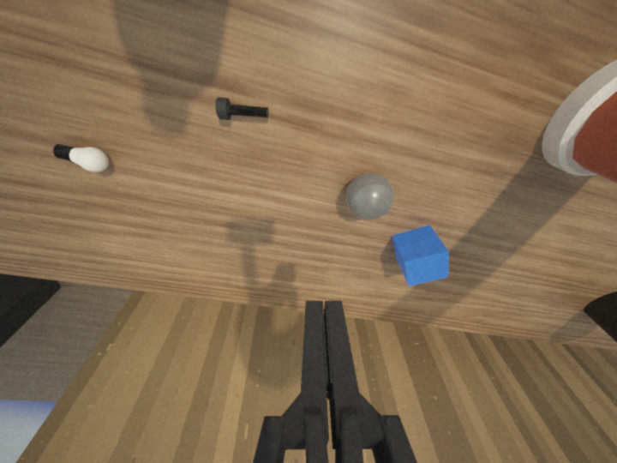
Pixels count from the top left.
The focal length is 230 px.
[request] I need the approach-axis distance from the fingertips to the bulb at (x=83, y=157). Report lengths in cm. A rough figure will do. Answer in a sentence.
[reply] Depth-wise, along the approach, the bulb at (x=83, y=157) lies in front of the fingers by 11 centimetres.
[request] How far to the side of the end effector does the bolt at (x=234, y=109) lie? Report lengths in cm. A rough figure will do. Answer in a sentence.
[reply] With respect to the gripper tips, the lateral displacement of the bolt at (x=234, y=109) is 6 centimetres to the left.
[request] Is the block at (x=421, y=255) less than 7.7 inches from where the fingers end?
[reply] yes
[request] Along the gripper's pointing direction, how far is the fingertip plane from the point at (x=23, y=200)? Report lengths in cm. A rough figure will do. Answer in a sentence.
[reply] The gripper's remaining advance to be level with the point at (x=23, y=200) is 13 centimetres.
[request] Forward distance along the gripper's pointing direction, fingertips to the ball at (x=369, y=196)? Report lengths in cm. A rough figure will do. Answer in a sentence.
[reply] Along where the gripper points, the separation between its tips and the ball at (x=369, y=196) is 9 centimetres.
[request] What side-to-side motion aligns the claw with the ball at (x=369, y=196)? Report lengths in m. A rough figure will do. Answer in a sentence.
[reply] Relative to the jaws, the side-to-side position of the ball at (x=369, y=196) is 0.04 metres to the right.
